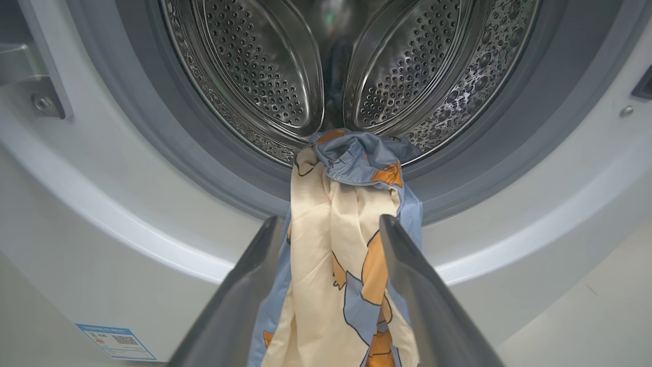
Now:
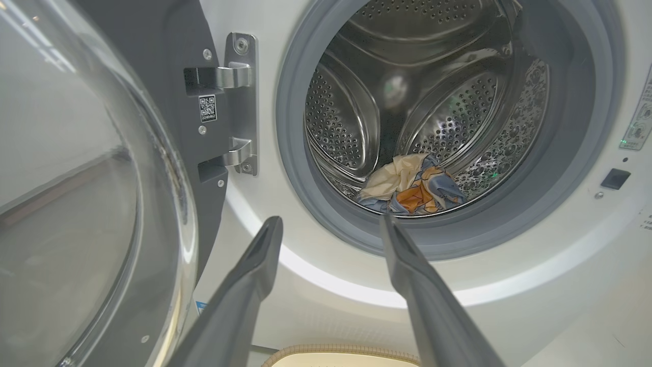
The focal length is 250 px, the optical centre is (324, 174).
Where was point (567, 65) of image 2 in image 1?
out of view
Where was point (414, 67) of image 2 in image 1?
out of view
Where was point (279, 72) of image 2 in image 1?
out of view
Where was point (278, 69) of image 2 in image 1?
out of view
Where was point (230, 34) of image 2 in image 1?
out of view
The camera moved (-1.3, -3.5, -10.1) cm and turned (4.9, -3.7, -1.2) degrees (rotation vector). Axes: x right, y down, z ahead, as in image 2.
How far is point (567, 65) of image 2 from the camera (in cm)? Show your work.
Match in image 1: out of view, so can't triangulate
Depth by eye ~ 20.7 cm
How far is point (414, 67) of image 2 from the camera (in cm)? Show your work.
Match in image 1: out of view, so can't triangulate
Depth by eye ~ 43.0 cm
